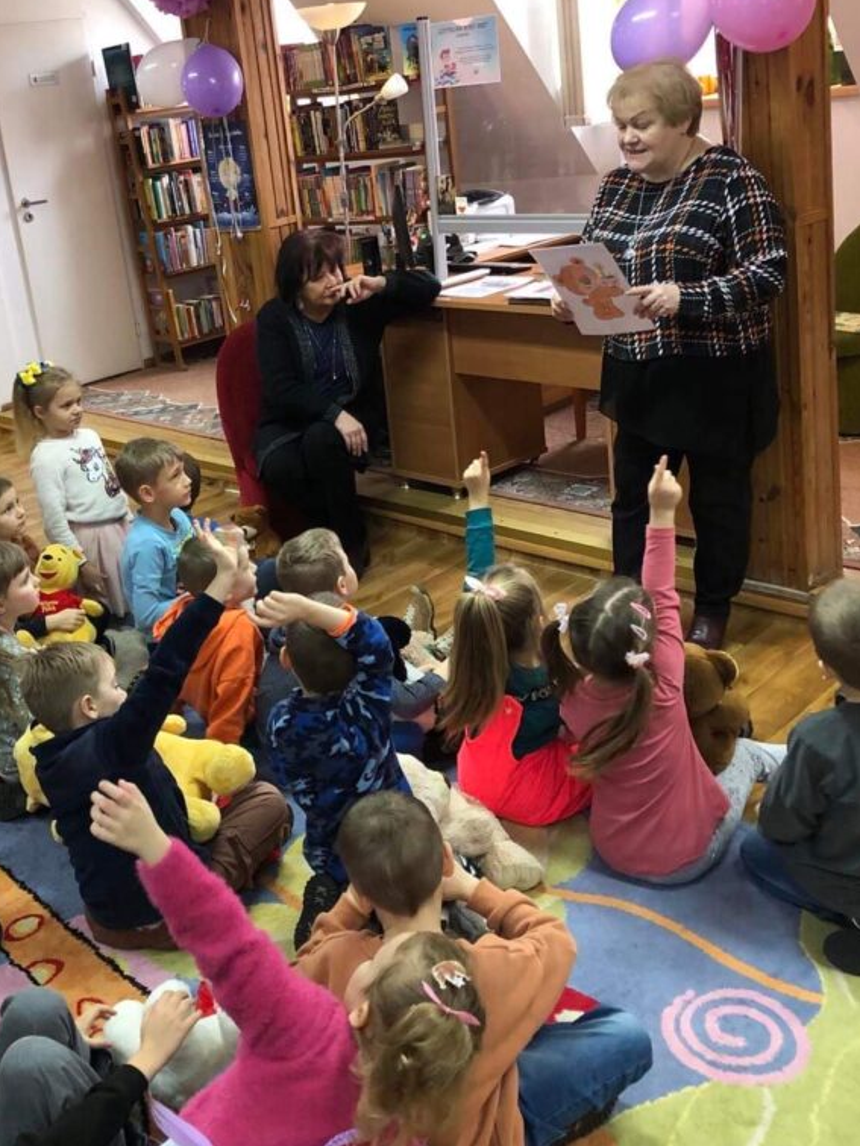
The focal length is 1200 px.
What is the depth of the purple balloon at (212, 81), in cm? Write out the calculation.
Edge pixels: (212, 44), (212, 120)
Physical span ≈ 28.0 cm
Apparent span = 120 - 44 = 76 px
Depth = focal length * physical span / apparent span = 1200 * 28.0 / 76 = 442.1 cm
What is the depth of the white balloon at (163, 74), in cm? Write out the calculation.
Edge pixels: (170, 40), (169, 110)
Physical span ≈ 26.2 cm
Apparent span = sqrt((170 - 169)^2 + (110 - 40)^2) = 70 px
Depth = focal length * physical span / apparent span = 1200 * 26.2 / 70 = 449.1 cm
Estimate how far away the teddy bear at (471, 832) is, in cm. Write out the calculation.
Edge pixels: (398, 756), (531, 891)
Physical span ≈ 36.9 cm
Apparent span = sqrt((531 - 398)^2 + (891 - 756)^2) = 190 px
Depth = focal length * physical span / apparent span = 1200 * 36.9 / 190 = 233.1 cm
